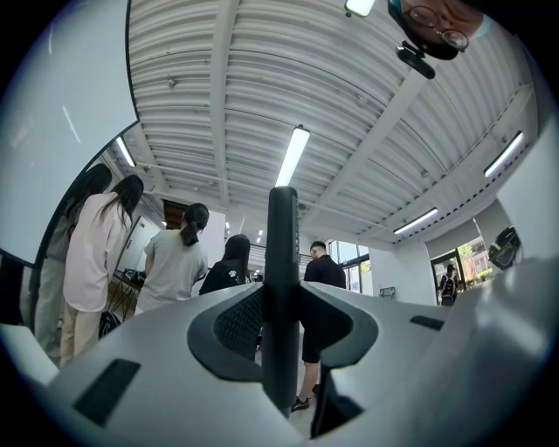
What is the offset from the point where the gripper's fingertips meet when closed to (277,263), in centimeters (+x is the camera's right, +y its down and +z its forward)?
(-1.0, -2.1, -1.1)

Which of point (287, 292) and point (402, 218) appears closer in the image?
point (287, 292)

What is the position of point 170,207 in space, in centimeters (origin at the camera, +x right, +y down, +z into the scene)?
(-293.8, -36.5, 295.9)

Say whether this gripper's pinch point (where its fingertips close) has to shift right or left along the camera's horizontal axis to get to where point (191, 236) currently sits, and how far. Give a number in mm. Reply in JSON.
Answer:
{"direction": "left", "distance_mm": 530}

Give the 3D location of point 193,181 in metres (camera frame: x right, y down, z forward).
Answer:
(-1.829, -0.845, 2.449)

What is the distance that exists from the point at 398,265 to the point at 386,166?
3839 millimetres

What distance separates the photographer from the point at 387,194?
2081 mm

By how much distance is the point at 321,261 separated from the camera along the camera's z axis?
1.17m

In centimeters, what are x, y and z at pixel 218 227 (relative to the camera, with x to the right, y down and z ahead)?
(-150.1, 16.2, 307.9)

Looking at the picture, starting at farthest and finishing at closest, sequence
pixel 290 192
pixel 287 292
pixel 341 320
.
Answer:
pixel 290 192 → pixel 287 292 → pixel 341 320

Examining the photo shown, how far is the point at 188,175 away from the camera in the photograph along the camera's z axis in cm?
231.2

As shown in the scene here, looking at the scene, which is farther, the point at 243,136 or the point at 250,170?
the point at 250,170

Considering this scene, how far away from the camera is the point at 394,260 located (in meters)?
3.67

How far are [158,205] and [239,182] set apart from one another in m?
2.65

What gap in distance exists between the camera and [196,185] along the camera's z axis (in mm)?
2564

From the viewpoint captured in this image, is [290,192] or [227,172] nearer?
[290,192]

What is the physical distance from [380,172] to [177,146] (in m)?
3.39

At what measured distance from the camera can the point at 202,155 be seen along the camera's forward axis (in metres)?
1.93

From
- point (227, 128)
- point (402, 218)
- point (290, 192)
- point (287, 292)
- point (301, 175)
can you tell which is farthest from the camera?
point (402, 218)

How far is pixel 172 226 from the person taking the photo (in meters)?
3.24

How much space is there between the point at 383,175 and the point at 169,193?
442.2 cm

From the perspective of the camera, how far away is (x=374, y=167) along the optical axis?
66.70 inches

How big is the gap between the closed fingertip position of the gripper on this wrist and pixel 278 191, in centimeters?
8.1

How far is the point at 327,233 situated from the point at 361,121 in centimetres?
260.9

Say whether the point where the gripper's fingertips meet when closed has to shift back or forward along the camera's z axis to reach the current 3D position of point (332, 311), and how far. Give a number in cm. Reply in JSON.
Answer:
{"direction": "back", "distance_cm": 4.7}

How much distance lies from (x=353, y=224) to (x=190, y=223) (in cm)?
344.3

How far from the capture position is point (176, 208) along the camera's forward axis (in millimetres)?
2993
